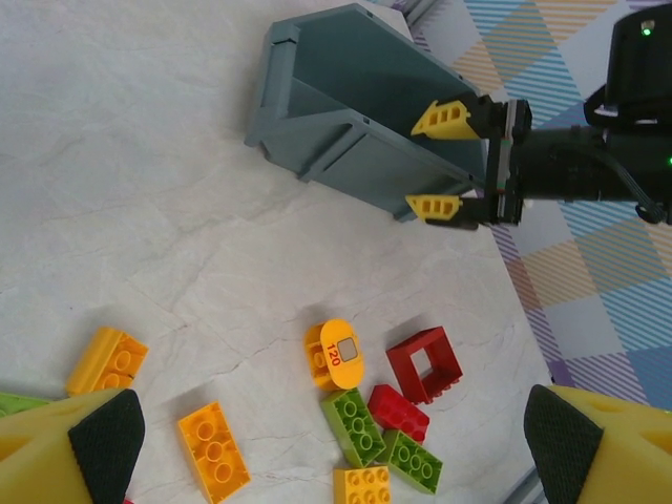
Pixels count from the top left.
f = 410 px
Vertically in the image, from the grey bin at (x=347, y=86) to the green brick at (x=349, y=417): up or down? down
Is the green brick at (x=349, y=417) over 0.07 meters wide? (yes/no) no
